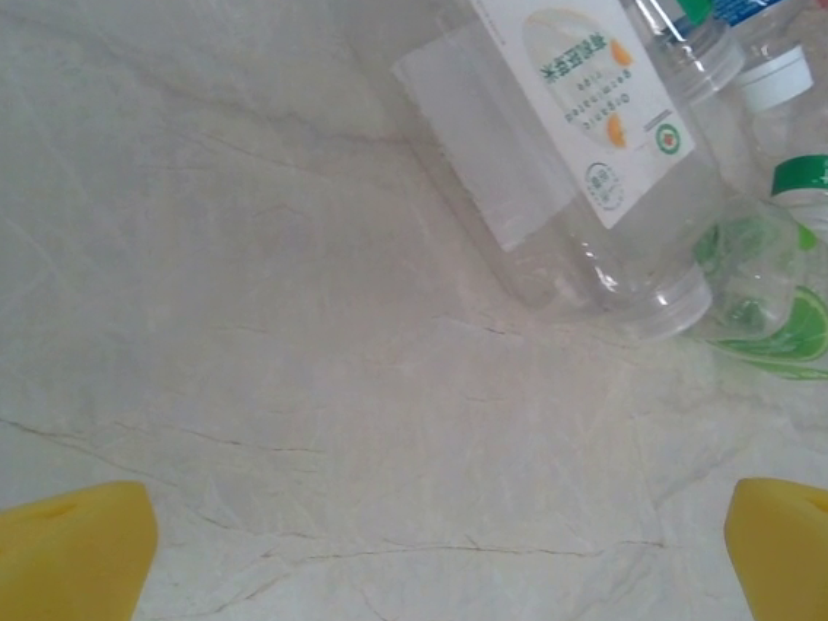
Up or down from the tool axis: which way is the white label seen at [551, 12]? Up.
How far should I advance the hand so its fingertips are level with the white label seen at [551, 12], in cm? 13.7 centimetres.
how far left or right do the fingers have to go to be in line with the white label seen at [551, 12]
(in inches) 1.5 inches right.
